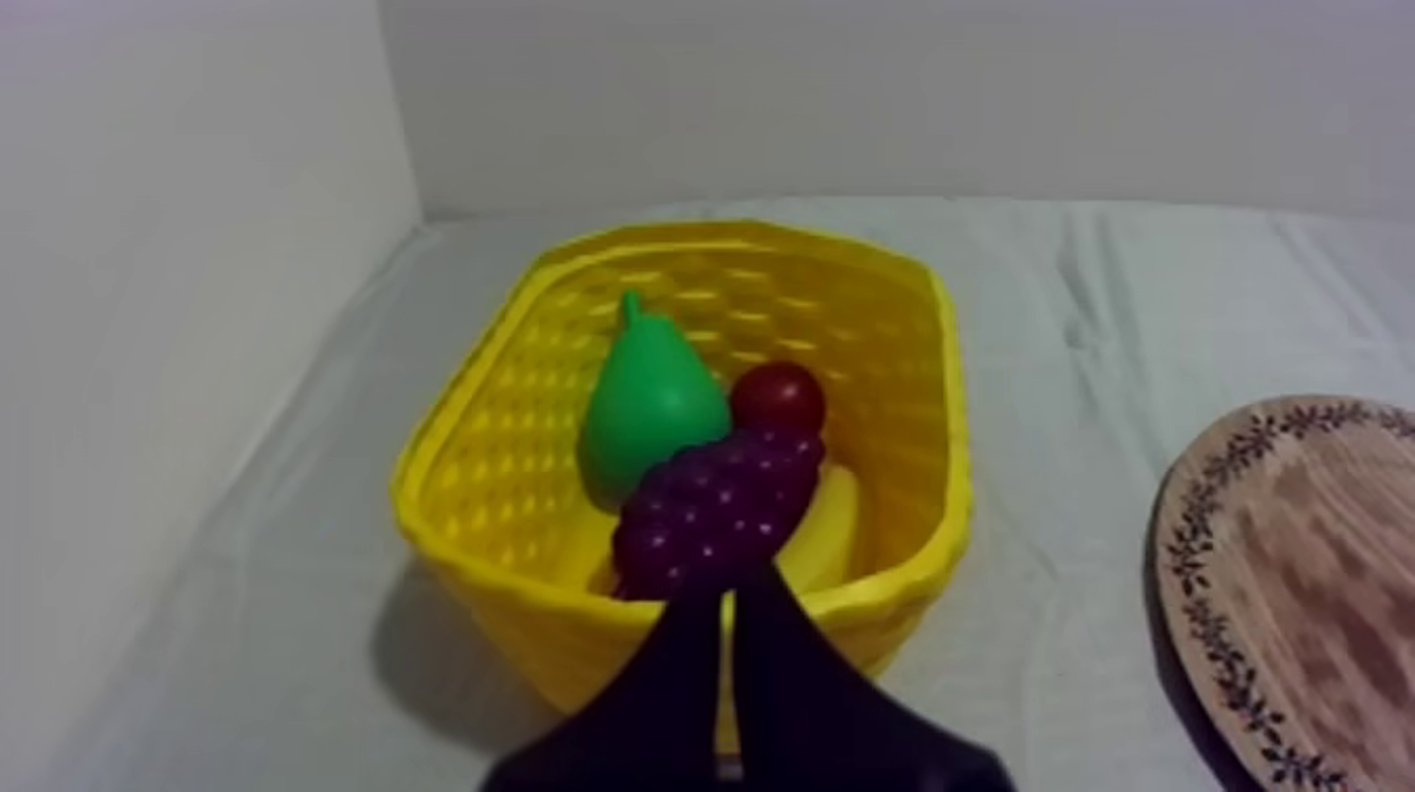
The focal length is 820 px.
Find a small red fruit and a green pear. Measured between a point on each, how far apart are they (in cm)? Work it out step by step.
Small red fruit: at (775, 394), depth: about 37.6 cm
Green pear: at (649, 411), depth: about 35.4 cm
Offset across the image: about 5.7 cm
Depth offset = 37.6 - 35.4 = 2.2 cm
Distance = sqrt(offset across the image^2 + depth offset^2) = sqrt(5.7^2 + 2.2^2) = 6.1 cm
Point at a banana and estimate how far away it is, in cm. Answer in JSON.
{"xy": [836, 527], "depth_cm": 32.7}
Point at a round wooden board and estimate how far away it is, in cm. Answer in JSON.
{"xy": [1317, 592], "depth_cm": 27.9}
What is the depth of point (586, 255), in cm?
37.8
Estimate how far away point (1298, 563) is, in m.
0.29
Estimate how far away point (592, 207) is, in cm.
64.8
